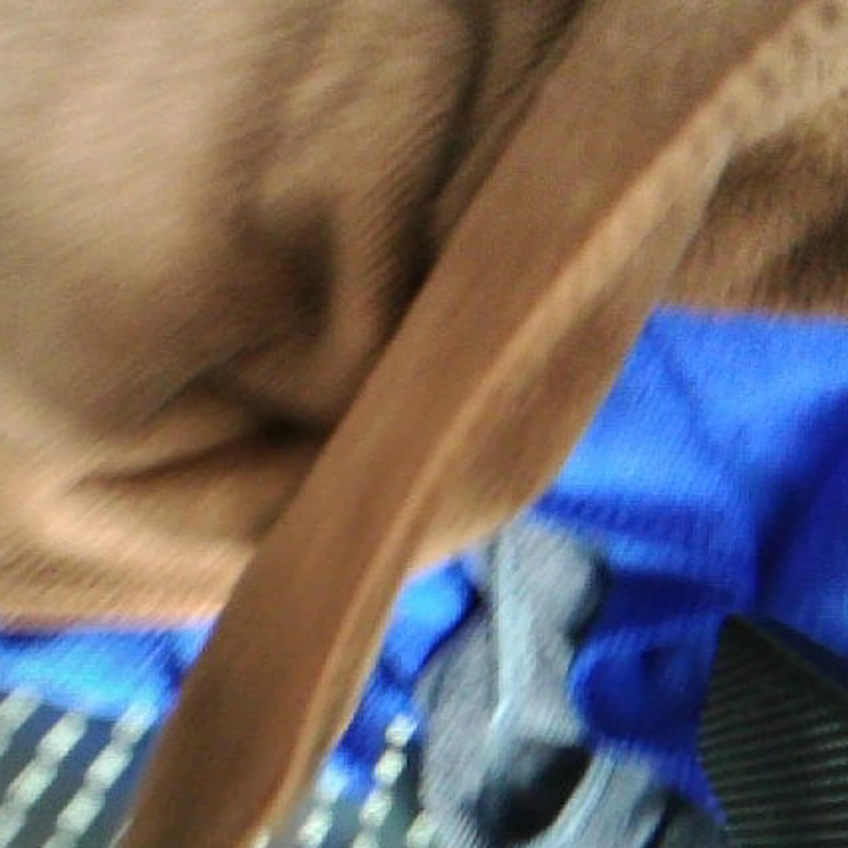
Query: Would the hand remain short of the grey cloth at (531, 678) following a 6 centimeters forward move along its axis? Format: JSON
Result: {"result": false}
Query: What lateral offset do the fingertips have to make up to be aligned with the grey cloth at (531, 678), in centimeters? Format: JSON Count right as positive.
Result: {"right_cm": 3.8}
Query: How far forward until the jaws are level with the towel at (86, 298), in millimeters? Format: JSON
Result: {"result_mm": 47}
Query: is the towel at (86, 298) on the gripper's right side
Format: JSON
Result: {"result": false}
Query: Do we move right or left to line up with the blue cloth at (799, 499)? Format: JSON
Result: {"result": "right"}
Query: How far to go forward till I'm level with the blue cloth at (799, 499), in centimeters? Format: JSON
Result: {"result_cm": 2.5}
